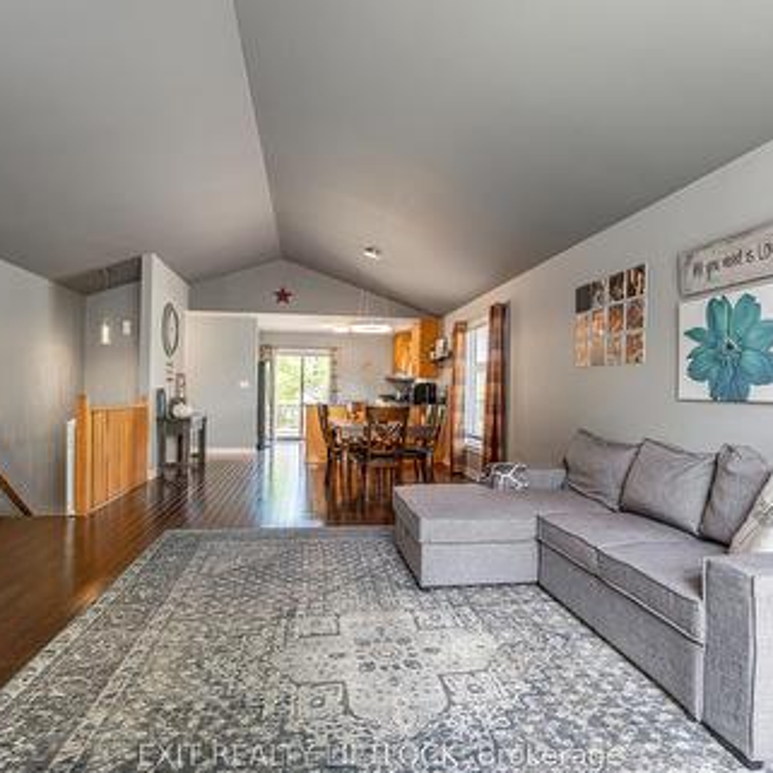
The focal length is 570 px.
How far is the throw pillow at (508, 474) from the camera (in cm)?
406.2
